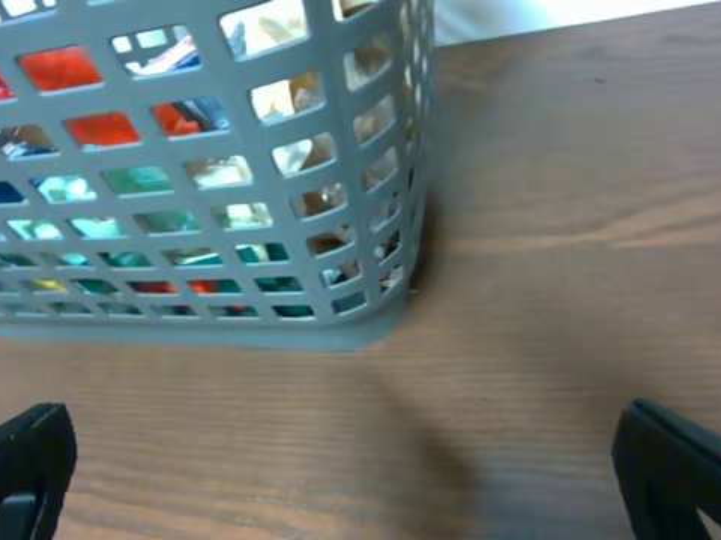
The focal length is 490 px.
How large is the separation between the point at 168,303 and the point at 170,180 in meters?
0.101

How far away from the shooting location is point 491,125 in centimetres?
42.2

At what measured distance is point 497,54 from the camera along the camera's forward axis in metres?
0.511

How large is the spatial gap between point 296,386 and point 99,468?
11.6 cm

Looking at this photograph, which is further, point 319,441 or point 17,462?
point 319,441

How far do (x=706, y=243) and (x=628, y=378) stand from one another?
11.0cm

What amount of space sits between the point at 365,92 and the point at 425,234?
7.27 inches

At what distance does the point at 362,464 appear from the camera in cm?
23.6

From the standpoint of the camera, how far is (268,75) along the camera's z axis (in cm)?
14.2

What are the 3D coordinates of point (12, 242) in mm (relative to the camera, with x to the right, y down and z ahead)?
(-172, -14, 235)

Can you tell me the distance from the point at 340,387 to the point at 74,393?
17.4cm

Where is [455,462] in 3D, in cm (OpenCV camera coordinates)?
(4.4, 9.0, 22.8)

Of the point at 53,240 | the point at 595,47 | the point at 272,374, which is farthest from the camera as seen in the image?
the point at 595,47

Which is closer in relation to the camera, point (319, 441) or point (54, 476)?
point (54, 476)

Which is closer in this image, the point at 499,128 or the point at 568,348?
the point at 568,348

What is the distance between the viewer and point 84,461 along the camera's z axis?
0.267 m

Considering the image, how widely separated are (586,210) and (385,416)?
0.194 metres

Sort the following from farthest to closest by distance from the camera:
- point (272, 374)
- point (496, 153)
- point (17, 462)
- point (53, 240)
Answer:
point (496, 153), point (272, 374), point (53, 240), point (17, 462)

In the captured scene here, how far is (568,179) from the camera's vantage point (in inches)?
13.87

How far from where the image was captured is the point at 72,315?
0.296 m

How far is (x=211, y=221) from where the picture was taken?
0.198 meters

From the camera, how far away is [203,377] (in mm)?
293

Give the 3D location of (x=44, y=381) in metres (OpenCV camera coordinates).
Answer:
(-0.209, 0.074, 0.316)
